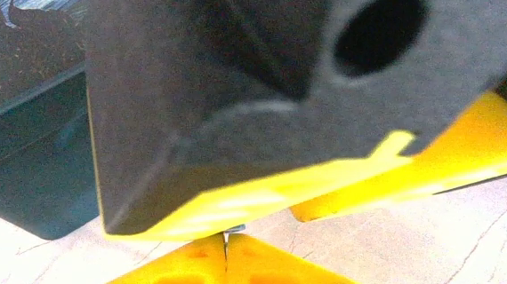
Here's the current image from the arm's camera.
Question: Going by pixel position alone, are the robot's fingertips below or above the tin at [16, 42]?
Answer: below

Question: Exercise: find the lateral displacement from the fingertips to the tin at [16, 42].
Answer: left by 2.6 inches

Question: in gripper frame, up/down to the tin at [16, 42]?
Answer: up by 1.9 inches

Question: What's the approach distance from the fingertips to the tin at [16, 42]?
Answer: 1.6 inches

